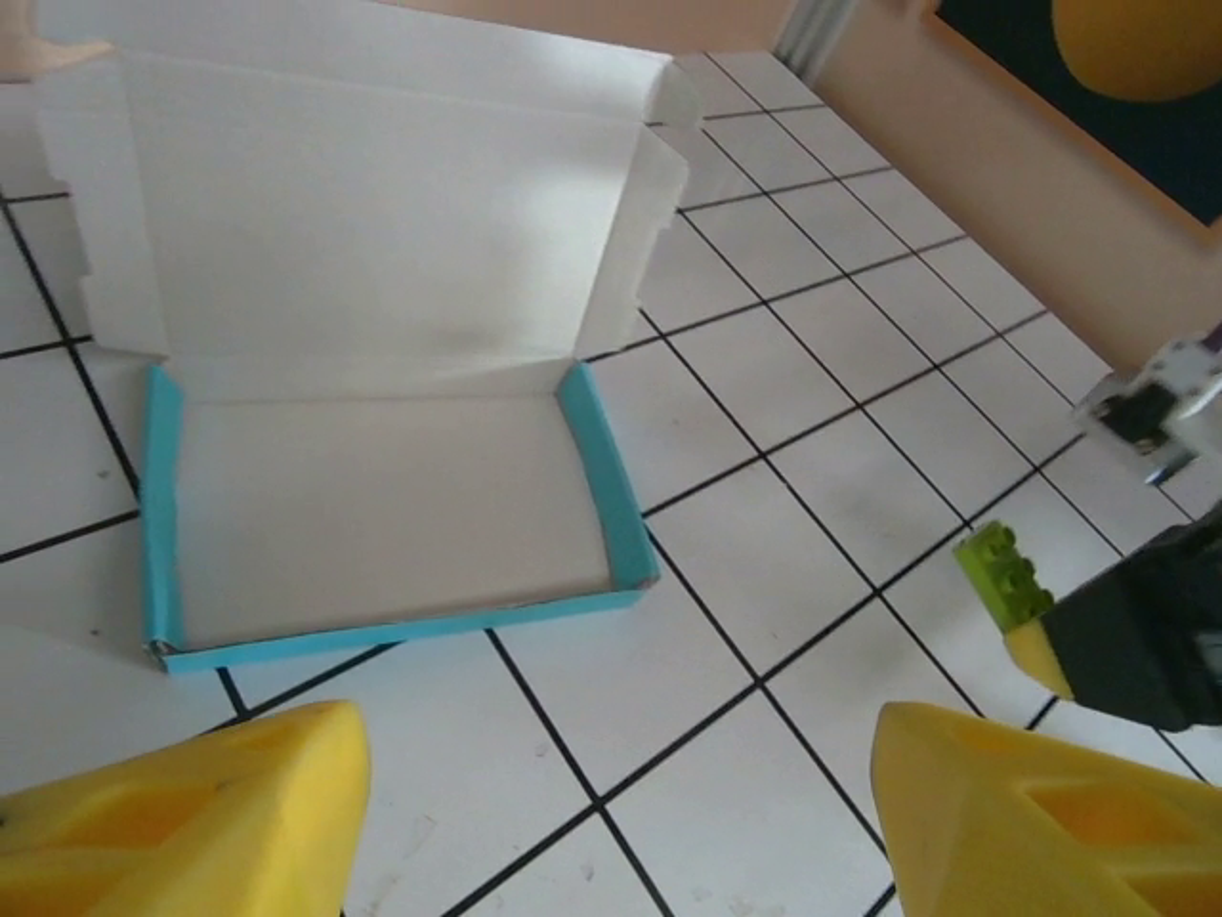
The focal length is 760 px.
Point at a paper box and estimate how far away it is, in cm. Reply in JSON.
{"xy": [371, 220], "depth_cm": 30.9}
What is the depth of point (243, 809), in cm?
6.6
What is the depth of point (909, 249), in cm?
64.8
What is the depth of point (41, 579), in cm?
28.7
